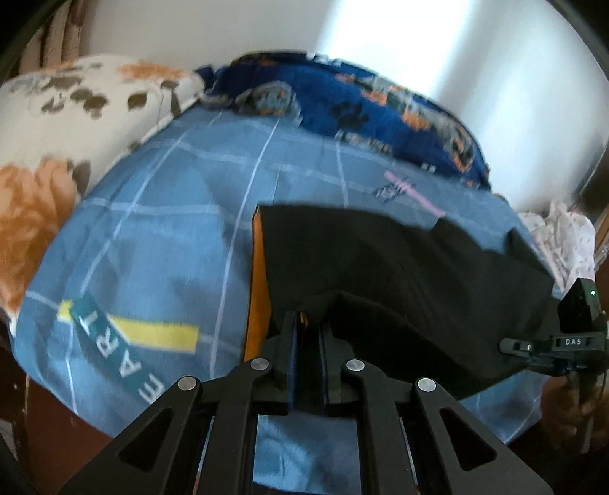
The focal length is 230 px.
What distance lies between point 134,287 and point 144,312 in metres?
0.03

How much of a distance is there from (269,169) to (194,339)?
233 mm

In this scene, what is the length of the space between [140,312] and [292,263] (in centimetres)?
12.1

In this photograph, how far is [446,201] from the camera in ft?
1.32

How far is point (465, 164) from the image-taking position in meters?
0.48

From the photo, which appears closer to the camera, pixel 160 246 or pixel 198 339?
pixel 198 339

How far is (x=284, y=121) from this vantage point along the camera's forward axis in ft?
1.37

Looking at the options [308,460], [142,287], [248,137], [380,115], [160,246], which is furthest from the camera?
[380,115]

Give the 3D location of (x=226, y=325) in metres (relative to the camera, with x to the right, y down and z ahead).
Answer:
(-0.056, 0.048, 0.155)

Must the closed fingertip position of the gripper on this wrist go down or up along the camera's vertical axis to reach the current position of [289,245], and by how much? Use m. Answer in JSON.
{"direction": "up", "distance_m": 0.043}

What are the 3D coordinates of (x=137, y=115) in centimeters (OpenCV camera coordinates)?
(-26.3, -22.2, 24.2)

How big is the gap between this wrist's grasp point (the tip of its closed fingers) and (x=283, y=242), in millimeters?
57

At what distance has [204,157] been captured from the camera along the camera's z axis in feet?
0.90

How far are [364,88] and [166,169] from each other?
425 millimetres

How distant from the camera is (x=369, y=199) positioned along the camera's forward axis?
316 millimetres

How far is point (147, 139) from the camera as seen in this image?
0.918ft

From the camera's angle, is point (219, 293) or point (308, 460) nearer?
point (308, 460)

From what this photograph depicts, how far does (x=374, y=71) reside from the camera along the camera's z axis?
1.493 ft

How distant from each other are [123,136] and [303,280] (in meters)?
0.34

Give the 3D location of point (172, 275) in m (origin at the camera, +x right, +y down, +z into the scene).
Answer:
(-0.106, 0.014, 0.165)

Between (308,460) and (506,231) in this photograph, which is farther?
(506,231)

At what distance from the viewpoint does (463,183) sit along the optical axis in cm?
52.3

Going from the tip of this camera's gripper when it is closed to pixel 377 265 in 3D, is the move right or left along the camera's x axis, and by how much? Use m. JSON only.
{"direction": "right", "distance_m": 0.051}

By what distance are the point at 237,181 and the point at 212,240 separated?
99 millimetres

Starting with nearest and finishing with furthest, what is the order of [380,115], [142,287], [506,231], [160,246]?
[142,287]
[160,246]
[380,115]
[506,231]

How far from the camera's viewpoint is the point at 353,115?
39.0 centimetres

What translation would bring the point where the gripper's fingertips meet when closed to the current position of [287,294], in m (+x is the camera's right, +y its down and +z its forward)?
(-0.011, -0.013, 0.007)
